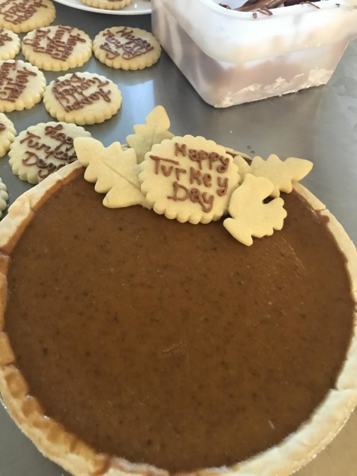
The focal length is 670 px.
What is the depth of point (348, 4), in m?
0.545
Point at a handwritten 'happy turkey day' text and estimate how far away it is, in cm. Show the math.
Position in the image: (195, 175)
Edge pixels: (150, 156), (227, 189)
Size in the image = sqrt((227 - 150)**2 + (189 - 156)**2) = 84 px
Actual size ~ 5.9 cm
Distance from the camera = focal length * actual size / size in the image = 670 * 5.9 / 84 = 47.1 cm
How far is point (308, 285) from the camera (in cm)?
44.8
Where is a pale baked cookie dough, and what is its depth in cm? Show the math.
Position in the image: (44, 150)
Edge pixels: (12, 168), (82, 128)
Size in the image = sqrt((82 - 12)**2 + (168 - 128)**2) = 81 px
Actual size ~ 6.4 cm
Distance from the camera = focal length * actual size / size in the image = 670 * 6.4 / 81 = 52.9 cm
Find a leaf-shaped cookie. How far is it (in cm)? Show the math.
Position in the image: (111, 172)
Edge pixels: (81, 137), (146, 207)
Size in the image = sqrt((146 - 81)**2 + (207 - 137)**2) = 96 px
Actual size ~ 6.7 cm
Distance from the camera = focal length * actual size / size in the image = 670 * 6.7 / 96 = 46.8 cm
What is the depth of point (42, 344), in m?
0.412
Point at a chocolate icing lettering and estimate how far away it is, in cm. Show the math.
Position in the image: (55, 42)
Edge pixels: (23, 42), (85, 42)
Size in the image = 85 - 23 = 62 px
Actual size ~ 5.9 cm
Distance from the camera = focal length * actual size / size in the image = 670 * 5.9 / 62 = 63.8 cm
